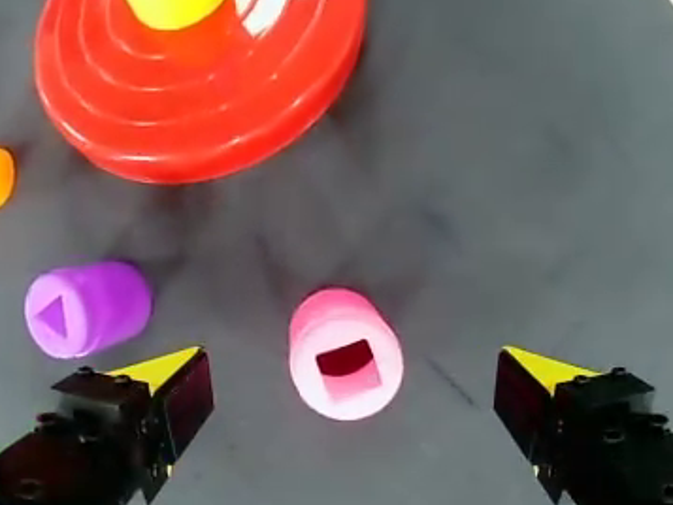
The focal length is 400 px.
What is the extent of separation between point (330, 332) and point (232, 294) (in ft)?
0.217

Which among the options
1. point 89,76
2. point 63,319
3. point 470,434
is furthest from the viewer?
point 470,434

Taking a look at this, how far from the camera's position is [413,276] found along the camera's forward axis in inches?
6.68

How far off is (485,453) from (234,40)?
0.726ft

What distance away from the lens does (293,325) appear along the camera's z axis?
0.504 ft

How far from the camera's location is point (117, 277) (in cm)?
14.4

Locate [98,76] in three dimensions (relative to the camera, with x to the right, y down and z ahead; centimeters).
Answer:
(-10.6, -7.3, 14.0)

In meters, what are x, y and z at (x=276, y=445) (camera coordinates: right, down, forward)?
(-0.029, 0.089, 0.166)

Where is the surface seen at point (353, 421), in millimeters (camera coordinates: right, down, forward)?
(6, 76, 168)

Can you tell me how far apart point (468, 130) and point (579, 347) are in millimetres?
125

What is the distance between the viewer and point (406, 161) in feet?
0.557

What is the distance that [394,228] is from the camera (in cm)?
16.9

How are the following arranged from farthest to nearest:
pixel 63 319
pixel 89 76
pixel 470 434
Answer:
pixel 470 434 > pixel 89 76 > pixel 63 319

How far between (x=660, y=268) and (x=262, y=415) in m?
0.231

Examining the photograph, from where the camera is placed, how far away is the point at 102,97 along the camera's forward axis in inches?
5.51

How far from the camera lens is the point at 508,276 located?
0.172 meters

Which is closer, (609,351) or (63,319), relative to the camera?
(63,319)

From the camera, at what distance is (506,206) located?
0.173m

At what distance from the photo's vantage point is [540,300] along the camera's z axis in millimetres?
173

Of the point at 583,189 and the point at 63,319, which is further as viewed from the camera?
the point at 583,189

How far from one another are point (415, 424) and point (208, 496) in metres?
0.108

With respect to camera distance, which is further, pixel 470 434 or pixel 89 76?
pixel 470 434

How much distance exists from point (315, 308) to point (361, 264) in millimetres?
35
